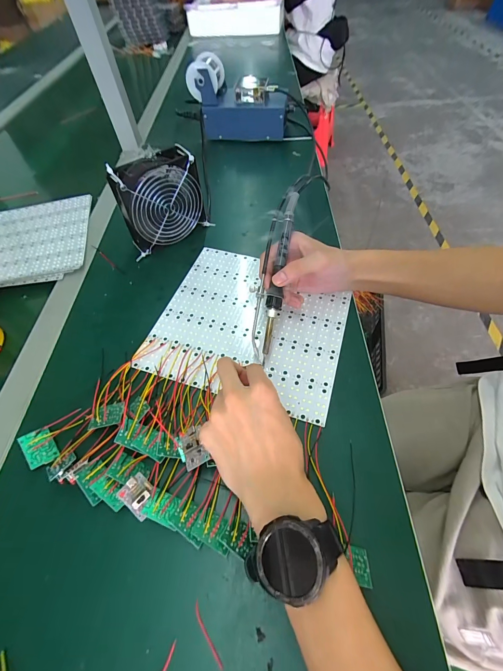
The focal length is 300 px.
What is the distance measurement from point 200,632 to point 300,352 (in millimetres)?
270

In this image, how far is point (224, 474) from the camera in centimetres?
25.4

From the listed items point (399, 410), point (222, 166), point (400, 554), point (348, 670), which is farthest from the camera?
point (222, 166)

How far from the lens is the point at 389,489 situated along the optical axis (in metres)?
0.290

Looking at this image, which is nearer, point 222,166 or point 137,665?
point 137,665

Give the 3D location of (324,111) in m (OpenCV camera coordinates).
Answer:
(0.468, -1.425, 1.923)

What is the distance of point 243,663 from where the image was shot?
22.2 cm

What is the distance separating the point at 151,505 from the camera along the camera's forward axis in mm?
271

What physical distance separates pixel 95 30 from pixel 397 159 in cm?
231.0

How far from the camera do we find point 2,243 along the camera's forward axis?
0.513m

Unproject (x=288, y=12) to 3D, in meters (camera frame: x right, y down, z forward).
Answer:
(0.189, -1.637, 1.530)

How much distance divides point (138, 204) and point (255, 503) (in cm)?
39.9

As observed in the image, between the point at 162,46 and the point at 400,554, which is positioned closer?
the point at 400,554

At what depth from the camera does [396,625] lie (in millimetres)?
223

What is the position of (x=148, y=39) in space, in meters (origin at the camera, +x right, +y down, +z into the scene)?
(-0.439, -1.256, 1.283)

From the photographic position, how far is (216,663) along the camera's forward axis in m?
0.222

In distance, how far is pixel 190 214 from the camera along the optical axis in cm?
47.5

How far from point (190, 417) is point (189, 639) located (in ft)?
0.570

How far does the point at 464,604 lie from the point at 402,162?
2589mm

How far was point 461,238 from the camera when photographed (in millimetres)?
1635

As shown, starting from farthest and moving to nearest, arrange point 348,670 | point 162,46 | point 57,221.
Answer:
point 162,46 > point 57,221 > point 348,670

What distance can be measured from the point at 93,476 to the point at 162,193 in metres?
0.367
